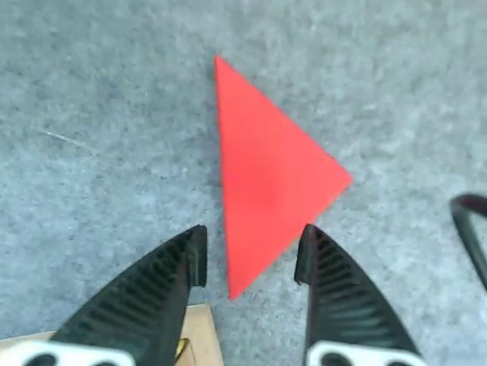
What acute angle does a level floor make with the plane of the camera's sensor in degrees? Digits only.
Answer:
11
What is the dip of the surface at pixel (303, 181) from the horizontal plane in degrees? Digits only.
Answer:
2
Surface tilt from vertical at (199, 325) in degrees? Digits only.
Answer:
79
